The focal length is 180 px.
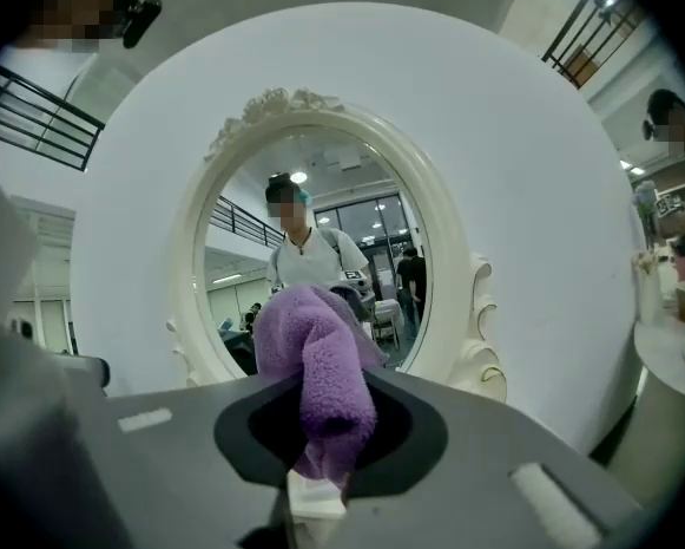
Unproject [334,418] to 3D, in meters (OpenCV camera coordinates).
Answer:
(-0.003, 0.062, 0.064)

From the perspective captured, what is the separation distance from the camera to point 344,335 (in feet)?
0.30

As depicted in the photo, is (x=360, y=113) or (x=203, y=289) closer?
(x=360, y=113)

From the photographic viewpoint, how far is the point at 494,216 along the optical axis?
0.24 meters

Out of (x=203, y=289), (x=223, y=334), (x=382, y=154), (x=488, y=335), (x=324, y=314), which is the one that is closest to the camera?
(x=324, y=314)

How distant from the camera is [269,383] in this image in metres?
0.07

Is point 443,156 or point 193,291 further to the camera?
point 193,291

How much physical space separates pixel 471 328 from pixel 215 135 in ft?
2.09

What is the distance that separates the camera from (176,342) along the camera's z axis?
28.4 centimetres

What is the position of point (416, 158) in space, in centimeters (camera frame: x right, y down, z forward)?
(11.8, -18.3, 24.4)

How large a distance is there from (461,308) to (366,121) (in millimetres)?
345

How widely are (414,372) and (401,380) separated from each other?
219 mm

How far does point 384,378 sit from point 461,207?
28.1 centimetres

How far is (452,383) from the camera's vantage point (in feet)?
0.76

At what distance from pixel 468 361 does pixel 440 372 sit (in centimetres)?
4.9

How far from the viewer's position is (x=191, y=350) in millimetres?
276

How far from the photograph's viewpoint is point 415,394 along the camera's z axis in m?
0.07

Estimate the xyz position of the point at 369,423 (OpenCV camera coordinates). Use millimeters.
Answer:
(13, 66, 65)

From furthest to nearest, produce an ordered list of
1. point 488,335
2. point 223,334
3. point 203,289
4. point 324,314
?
point 223,334 > point 203,289 > point 488,335 > point 324,314

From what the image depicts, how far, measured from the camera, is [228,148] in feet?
0.95

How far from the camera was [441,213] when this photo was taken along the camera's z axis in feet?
0.81

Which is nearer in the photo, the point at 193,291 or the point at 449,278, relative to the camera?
the point at 449,278
